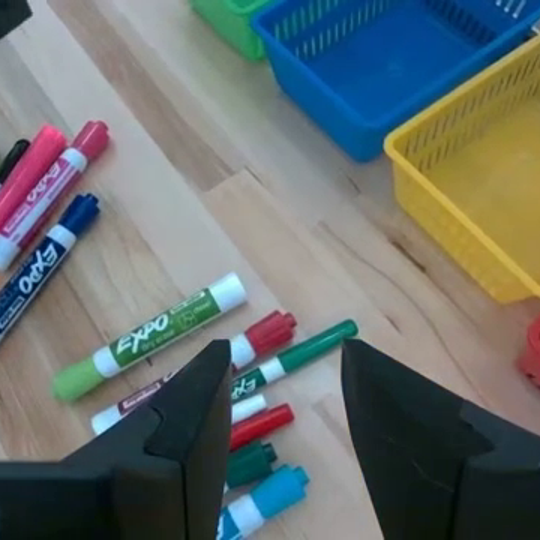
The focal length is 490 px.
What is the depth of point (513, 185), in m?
0.298
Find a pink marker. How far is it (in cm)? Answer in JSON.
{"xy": [90, 143], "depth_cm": 32.9}
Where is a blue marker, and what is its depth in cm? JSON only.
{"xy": [17, 294], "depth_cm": 29.0}
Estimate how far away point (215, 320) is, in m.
0.287
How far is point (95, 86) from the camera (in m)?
0.368
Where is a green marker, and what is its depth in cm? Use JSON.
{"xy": [219, 297], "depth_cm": 27.5}
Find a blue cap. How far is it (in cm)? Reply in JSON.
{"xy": [279, 492], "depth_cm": 23.5}
